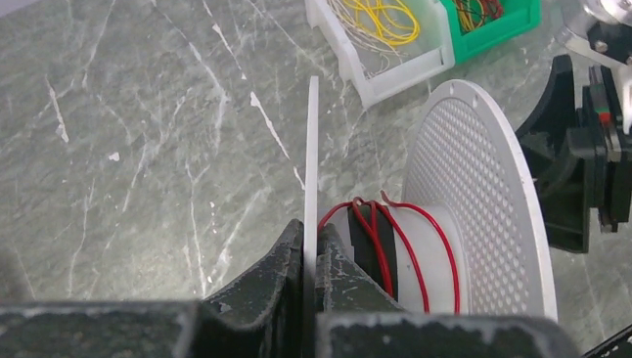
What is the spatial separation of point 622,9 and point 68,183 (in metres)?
0.542

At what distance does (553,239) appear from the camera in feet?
0.959

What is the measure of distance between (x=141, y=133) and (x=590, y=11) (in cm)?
46.8

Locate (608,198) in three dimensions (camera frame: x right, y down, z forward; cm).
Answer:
(18.4, 1.2, 25.7)

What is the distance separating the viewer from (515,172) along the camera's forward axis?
0.415ft

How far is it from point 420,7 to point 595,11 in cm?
30.1

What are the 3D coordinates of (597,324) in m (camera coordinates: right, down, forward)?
(0.288, 0.149, 0.416)

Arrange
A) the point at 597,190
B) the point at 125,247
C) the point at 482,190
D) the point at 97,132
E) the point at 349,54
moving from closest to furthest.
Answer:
1. the point at 482,190
2. the point at 597,190
3. the point at 349,54
4. the point at 125,247
5. the point at 97,132

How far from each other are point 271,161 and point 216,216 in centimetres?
8.7

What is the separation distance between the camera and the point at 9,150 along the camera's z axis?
0.521 m

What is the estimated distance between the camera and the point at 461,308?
0.160m

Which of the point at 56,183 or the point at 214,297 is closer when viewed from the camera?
the point at 214,297

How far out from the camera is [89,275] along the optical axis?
0.468 m

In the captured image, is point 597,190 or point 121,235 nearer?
point 597,190

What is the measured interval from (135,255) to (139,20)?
0.313 meters

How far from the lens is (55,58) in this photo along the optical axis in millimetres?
557

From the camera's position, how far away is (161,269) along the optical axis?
46.4cm

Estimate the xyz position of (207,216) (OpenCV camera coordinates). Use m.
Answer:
(-0.120, 0.042, 0.479)

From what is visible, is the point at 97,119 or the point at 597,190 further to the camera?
the point at 97,119

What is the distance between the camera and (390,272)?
6.58 inches

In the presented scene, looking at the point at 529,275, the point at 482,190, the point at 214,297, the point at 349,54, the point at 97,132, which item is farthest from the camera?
the point at 97,132

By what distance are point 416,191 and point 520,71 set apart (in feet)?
1.213

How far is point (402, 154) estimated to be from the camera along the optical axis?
0.485 m
